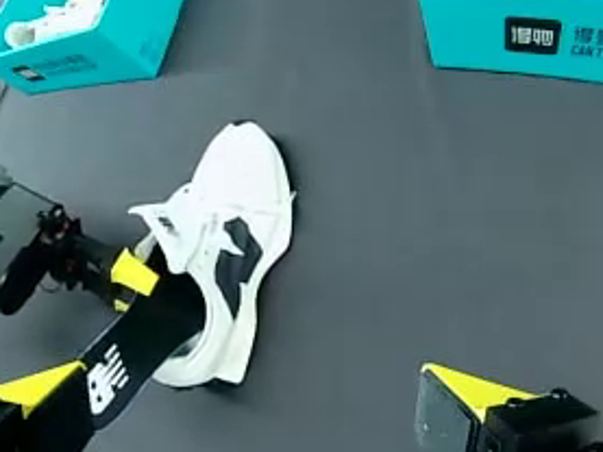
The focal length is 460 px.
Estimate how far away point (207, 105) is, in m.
0.59
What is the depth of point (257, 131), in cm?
49.0
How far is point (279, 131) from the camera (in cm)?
53.1
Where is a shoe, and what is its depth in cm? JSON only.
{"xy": [225, 227], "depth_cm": 44.1}
